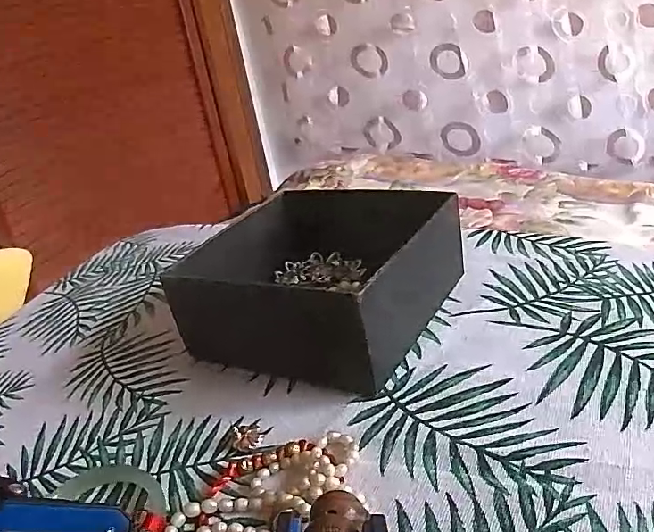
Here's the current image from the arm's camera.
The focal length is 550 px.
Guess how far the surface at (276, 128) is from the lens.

2.484 metres

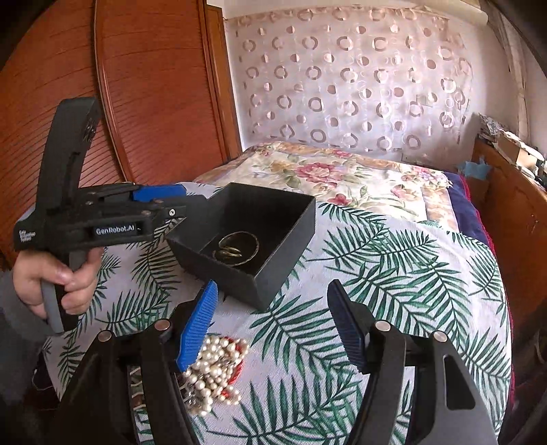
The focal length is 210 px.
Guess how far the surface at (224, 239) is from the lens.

0.270 metres

